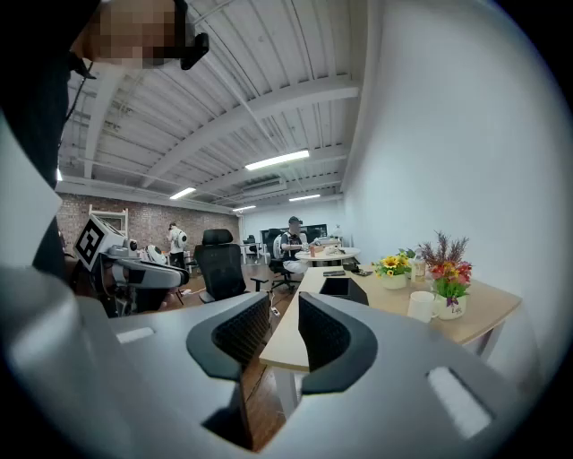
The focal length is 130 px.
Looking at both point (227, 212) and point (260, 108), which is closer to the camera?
point (260, 108)

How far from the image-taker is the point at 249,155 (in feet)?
9.77

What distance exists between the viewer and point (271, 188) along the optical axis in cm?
445.0

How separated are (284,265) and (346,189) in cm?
337.3

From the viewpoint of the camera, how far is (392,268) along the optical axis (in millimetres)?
552

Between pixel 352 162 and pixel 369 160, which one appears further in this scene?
pixel 352 162

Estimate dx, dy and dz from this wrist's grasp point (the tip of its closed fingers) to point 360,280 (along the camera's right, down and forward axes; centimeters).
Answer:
(49.2, 29.6, 67.9)

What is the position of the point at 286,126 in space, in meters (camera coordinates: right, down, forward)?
(0.000, -1.862, 2.184)

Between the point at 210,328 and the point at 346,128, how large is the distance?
10.592ft

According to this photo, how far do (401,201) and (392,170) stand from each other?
1.225 feet

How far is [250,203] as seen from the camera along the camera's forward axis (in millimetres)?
5419

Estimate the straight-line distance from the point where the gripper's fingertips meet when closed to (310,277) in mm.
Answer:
957

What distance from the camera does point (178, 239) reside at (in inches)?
132.42

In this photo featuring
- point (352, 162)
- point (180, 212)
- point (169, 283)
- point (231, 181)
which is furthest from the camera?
point (180, 212)

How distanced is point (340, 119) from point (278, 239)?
2.54m

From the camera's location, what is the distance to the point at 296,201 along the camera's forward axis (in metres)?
5.26

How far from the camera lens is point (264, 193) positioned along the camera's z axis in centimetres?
465.8

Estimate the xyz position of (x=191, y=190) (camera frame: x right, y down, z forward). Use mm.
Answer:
(-2494, -954, 3065)

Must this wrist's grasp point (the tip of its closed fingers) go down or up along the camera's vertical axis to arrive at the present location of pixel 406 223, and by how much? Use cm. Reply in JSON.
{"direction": "up", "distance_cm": 8.6}

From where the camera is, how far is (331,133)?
242.8 centimetres

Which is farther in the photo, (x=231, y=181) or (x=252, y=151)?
(x=231, y=181)

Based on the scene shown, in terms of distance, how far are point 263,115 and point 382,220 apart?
2294mm

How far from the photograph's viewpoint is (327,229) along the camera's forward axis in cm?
514.1

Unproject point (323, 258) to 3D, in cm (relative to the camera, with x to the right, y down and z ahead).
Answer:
(46.0, 39.0, 159.9)

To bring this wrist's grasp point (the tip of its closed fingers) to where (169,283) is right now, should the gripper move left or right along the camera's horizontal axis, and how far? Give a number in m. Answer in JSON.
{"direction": "left", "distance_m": 0.149}

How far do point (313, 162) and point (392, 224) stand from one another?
230.6 centimetres

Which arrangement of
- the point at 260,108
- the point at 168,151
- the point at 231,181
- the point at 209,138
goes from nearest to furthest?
the point at 260,108, the point at 209,138, the point at 168,151, the point at 231,181
